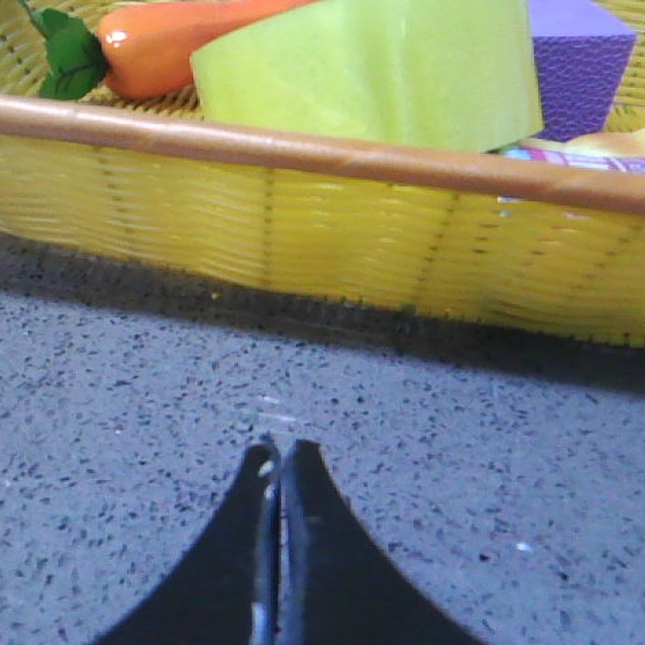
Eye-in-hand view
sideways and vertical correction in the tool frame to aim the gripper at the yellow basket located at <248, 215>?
Left by 0.8 cm and up by 3.1 cm
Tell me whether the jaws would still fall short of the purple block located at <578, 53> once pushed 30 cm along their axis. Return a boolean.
False
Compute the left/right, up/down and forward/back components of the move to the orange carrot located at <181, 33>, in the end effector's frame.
Left by 4.4 cm, up by 8.3 cm and forward by 24.4 cm
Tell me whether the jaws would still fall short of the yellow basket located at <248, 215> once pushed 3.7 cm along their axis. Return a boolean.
True
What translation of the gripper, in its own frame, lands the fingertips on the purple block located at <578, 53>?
Right by 12.8 cm, up by 7.3 cm and forward by 20.2 cm
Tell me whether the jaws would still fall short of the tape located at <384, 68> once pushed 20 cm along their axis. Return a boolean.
False
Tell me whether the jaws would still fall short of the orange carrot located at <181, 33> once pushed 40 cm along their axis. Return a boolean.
False
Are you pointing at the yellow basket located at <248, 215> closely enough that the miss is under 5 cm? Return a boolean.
True
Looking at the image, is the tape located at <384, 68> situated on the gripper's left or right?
right
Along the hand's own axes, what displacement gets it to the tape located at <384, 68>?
Right by 2.9 cm, up by 6.9 cm and forward by 9.1 cm
